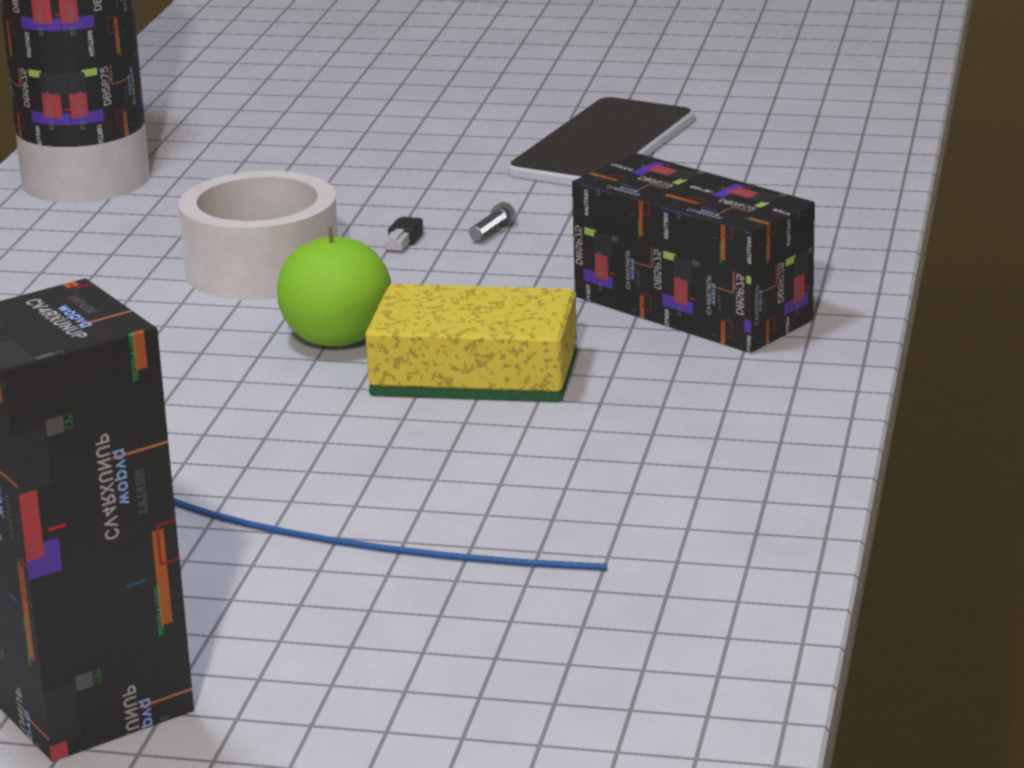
- I need the actual distance from the box near (694,251) to the sponge near (472,343), not the on-screen one. Measure in m.
- 0.15 metres
- How far is the spot at (401,744) away from the plug near (403,233)? Measure in m.
- 0.59 metres
- How far into the scene is the box near (694,251), counting from the camera? Measure in m.
- 1.58 metres
- What is the depth value of the sponge near (472,343)? Measure in m.
- 1.52 metres
